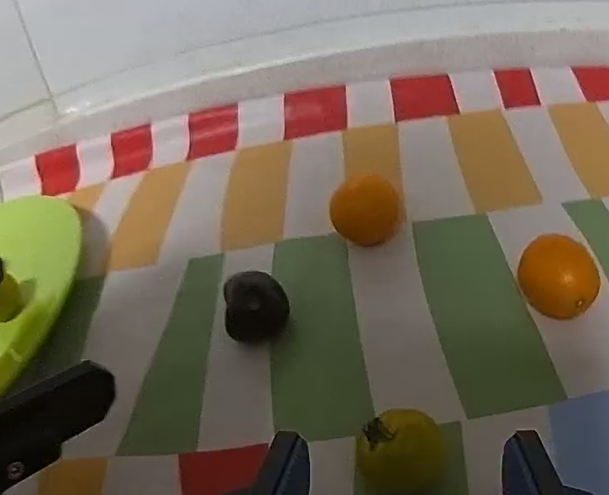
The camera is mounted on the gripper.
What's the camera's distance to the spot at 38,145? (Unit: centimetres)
Estimated at 39.2 centimetres.
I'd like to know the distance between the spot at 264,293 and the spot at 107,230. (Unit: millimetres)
The distance is about 157 millimetres.
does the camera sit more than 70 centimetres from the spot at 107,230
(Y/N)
N
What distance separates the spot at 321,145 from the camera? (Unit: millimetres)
Its depth is about 340 millimetres.
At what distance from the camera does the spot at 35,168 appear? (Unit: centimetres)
I'd say 39.6 centimetres.
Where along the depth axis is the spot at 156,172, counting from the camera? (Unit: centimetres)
The spot at 156,172 sits about 36.6 centimetres away.
